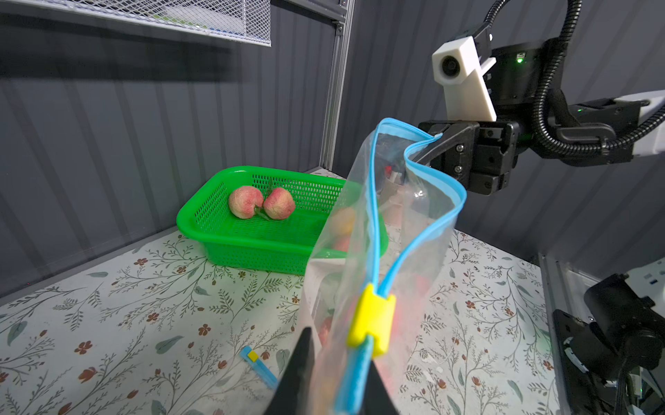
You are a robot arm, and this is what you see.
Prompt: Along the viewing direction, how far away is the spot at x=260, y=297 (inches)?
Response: Somewhere near 15.9 in.

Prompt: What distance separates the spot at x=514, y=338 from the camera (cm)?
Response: About 41.3 cm.

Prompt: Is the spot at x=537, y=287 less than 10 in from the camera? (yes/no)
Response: no

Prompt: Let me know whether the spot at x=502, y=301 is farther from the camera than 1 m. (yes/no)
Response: no

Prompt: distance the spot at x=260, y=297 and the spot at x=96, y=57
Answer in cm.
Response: They're about 41.9 cm apart.

